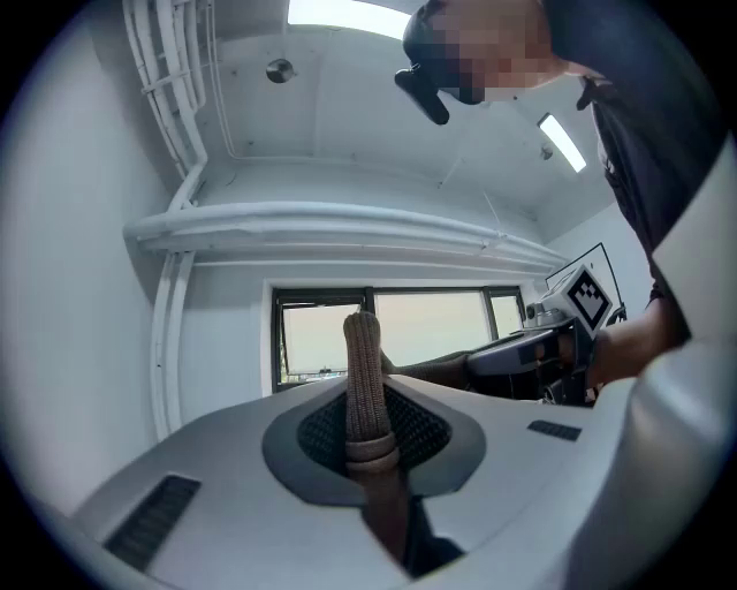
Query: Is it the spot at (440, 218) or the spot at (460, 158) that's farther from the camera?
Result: the spot at (460, 158)
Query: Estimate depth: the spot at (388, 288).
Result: About 6ft from the camera.
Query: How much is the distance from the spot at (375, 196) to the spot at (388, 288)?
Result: Approximately 3ft.
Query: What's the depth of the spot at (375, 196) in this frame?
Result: It's about 5ft away.
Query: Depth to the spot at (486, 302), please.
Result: Estimated at 7ft.
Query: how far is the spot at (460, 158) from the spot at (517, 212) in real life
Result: Roughly 6ft in a straight line.
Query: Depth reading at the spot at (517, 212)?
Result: It's about 8ft away.
